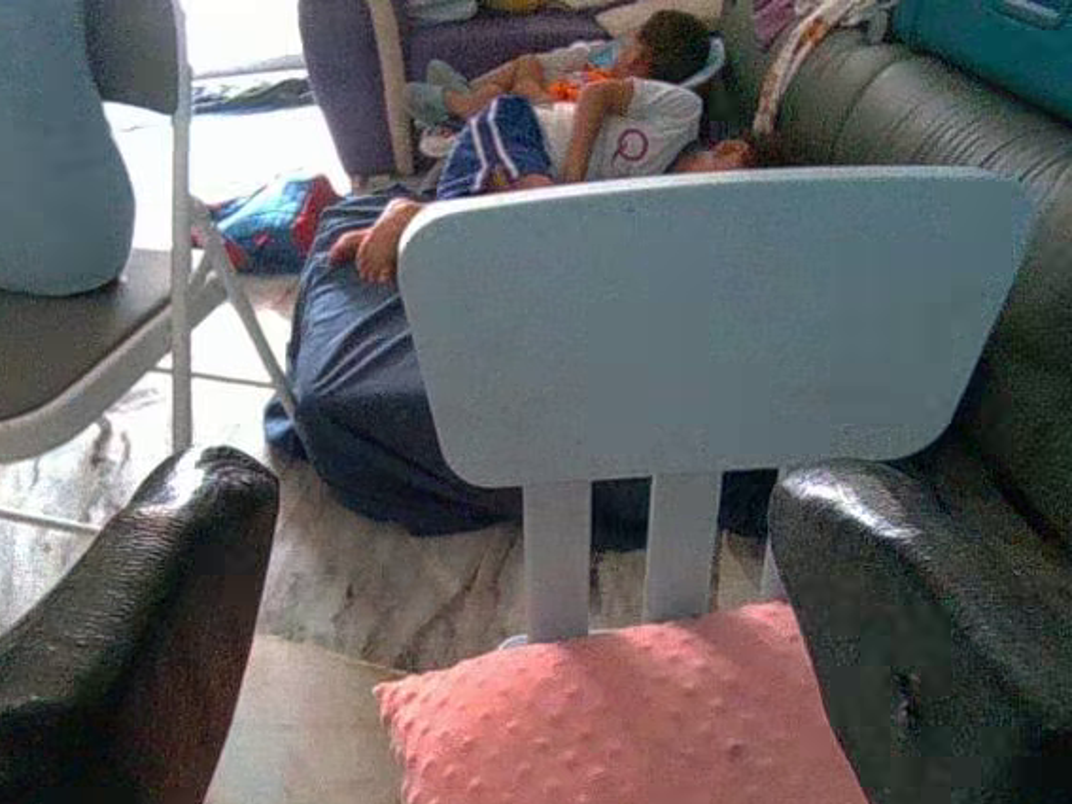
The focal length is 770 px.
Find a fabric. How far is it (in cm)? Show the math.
Pixel: (498, 150)
Edges: (447, 160), (539, 131)
Apparent size = √((539 - 447)² + (160 - 131)²) = 96 px
Actual size ≈ 13.7 cm
Distance = focal length · actual size / apparent size = 770 · 13.7 / 96 = 109.9 cm
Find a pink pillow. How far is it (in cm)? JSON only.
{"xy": [658, 765], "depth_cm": 42.3}
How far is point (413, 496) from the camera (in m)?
0.970
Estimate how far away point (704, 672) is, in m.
0.465
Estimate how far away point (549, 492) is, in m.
0.482
